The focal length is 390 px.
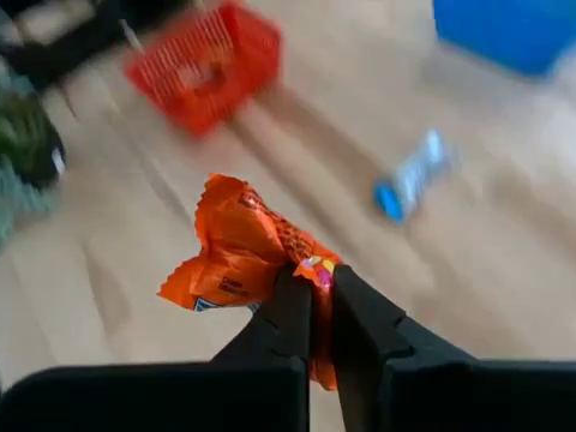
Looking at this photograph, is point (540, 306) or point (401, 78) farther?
point (401, 78)

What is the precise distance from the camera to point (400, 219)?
1.156 ft

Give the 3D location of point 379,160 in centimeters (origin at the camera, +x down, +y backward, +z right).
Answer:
(-5.5, -38.4, 9.0)

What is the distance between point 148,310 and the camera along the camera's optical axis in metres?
0.361

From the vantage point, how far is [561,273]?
30.9 centimetres

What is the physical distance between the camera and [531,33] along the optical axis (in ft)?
1.169

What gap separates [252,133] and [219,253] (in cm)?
33.6

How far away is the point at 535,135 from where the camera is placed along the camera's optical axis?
36.6 centimetres

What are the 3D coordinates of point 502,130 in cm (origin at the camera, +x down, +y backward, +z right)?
(-8.3, -37.4, 20.7)

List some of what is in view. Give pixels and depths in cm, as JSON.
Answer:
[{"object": "orange candy", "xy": [243, 255], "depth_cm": 10.6}, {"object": "wrapper", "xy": [309, 270], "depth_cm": 9.9}]

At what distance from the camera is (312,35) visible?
47.7 cm

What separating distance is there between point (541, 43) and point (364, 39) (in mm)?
184

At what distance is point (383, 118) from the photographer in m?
0.405

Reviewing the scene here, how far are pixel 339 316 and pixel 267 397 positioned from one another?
51 millimetres

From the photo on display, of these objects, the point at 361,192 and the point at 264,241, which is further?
the point at 361,192

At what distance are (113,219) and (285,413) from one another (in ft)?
1.380

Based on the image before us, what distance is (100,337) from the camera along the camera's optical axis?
0.357 meters

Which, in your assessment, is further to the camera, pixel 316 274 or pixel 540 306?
pixel 540 306
